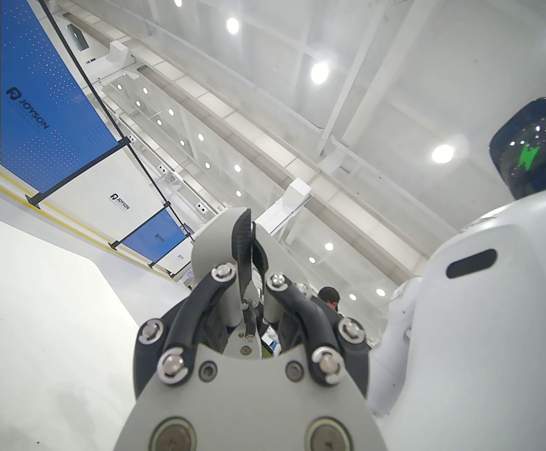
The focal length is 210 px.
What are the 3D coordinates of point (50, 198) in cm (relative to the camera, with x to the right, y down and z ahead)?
(-220.1, -31.1, 201.6)

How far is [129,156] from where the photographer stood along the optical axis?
7.847 ft

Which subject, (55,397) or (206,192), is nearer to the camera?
(55,397)

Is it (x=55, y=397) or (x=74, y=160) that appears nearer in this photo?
(x=55, y=397)

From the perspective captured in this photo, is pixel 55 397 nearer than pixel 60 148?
Yes

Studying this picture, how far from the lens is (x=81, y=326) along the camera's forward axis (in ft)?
1.28

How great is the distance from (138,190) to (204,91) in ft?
11.83

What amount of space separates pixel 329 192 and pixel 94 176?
3770 mm

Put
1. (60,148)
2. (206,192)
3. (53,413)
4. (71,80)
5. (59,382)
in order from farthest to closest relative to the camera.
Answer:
(206,192), (60,148), (71,80), (59,382), (53,413)

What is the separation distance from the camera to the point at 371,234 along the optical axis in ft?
12.60

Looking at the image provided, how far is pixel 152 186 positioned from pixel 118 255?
1203mm

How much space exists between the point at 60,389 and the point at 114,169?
2.73 meters

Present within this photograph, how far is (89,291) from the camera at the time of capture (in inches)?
20.45

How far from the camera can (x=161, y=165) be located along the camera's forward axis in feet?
21.94

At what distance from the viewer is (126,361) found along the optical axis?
0.43 m

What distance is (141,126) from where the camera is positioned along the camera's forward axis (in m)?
6.91

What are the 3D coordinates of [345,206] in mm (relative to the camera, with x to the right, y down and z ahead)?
(1721, -412, 3985)

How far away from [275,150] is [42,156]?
12.329 feet

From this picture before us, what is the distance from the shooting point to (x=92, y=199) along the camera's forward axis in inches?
94.92

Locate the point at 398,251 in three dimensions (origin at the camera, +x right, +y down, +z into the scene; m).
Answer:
(2.639, 0.450, 3.755)

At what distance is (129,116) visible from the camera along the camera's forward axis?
685.9 cm

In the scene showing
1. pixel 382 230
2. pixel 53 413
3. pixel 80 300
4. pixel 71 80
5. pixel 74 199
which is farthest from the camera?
pixel 382 230

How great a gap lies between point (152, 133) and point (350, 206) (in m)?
6.87
